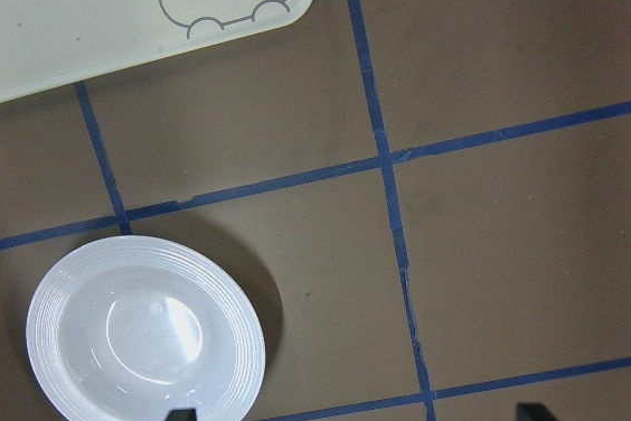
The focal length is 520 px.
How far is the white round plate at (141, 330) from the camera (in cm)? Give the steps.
Real size ≈ 21.9 cm
Edge pixels: (29, 355), (259, 330)
Size in the image = √((259 − 29)² + (355 − 330)²) = 231 px
Depth = focal length × real size ÷ size in the image = 520 × 21.9 ÷ 231 = 49.3 cm
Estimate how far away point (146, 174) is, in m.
0.468
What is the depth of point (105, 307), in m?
0.492
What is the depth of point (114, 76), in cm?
44.5
